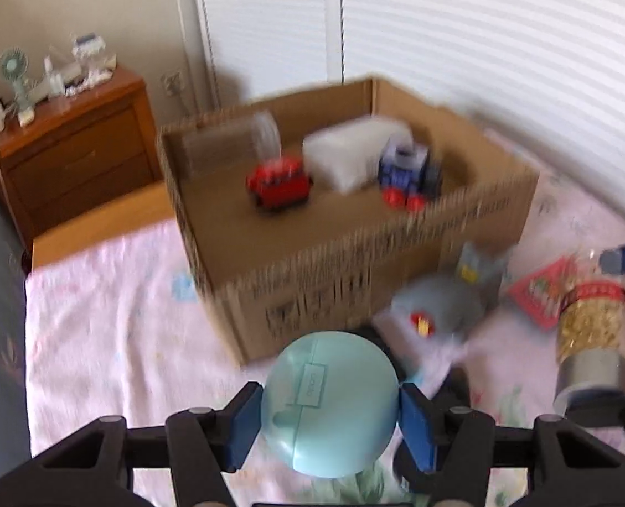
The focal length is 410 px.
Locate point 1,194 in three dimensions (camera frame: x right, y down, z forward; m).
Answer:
(-0.791, -0.172, 0.824)

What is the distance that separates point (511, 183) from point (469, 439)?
0.227 m

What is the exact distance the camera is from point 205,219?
0.353 metres

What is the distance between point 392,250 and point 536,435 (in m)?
0.173

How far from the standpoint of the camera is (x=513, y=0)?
1.445 ft

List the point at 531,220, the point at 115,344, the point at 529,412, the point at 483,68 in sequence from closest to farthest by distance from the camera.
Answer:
the point at 529,412 < the point at 115,344 < the point at 531,220 < the point at 483,68

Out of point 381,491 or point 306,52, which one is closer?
point 381,491

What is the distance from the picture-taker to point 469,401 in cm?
22.1

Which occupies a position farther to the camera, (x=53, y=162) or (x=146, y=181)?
(x=146, y=181)

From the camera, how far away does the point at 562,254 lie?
31.3cm

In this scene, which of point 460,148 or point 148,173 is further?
point 148,173

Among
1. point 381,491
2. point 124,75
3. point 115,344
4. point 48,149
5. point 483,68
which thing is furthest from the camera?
point 124,75

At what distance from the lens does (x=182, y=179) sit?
0.403m

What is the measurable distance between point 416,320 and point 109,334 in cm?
22.7

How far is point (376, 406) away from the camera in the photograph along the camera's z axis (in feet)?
0.423

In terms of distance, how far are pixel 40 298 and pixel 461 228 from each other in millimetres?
361

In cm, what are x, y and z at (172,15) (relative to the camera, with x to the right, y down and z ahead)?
(-49.7, -85.4, 122.5)

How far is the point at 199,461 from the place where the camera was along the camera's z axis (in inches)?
2.92

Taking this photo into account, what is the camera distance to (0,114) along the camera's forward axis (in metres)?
0.856

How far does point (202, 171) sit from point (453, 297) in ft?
0.884

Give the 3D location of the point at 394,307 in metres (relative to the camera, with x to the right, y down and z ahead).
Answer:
(0.053, 0.035, 0.261)

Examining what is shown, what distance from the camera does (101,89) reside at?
933 millimetres

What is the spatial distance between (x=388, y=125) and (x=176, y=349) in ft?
0.872
